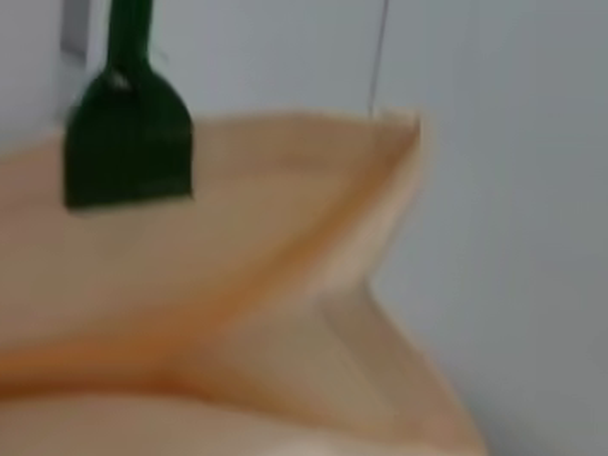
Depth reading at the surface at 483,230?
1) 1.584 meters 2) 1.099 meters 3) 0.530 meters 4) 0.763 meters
3) 0.530 meters
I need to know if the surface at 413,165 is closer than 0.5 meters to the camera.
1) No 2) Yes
2) Yes
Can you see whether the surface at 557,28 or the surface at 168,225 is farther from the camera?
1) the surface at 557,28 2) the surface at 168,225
1) the surface at 557,28
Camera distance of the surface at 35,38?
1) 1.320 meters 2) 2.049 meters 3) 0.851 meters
3) 0.851 meters
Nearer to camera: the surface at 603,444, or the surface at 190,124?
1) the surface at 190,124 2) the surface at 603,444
1) the surface at 190,124
